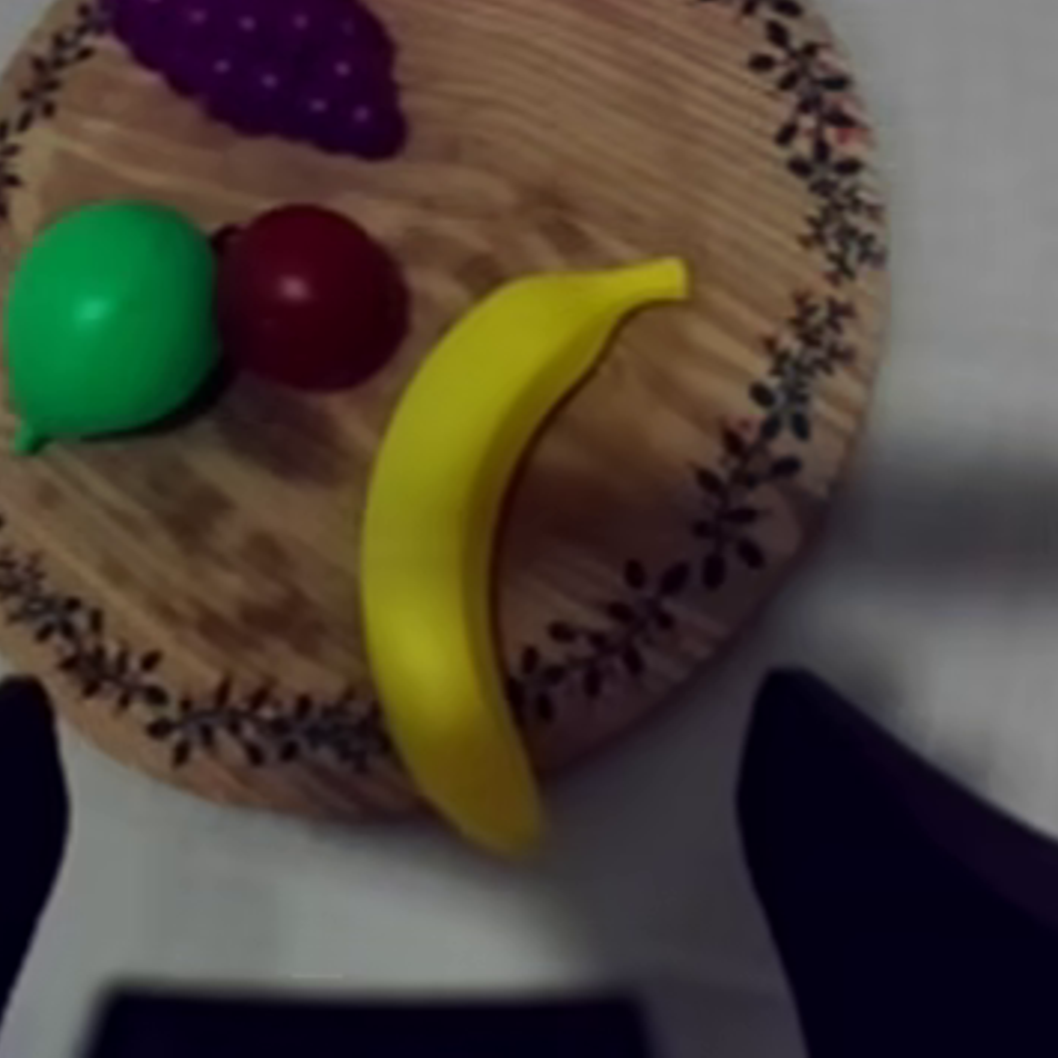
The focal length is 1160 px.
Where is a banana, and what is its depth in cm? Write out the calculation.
Pixel: (472, 549)
Endpoints: (417, 785), (561, 271)
Apparent size = sqrt((561 - 417)^2 + (785 - 271)^2) = 534 px
Physical size: about 12.7 cm
Depth = focal length * physical size / apparent size = 1160 * 12.7 / 534 = 27.6 cm
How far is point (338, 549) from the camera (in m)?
0.310
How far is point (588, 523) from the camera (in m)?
0.286
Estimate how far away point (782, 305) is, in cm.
27.6
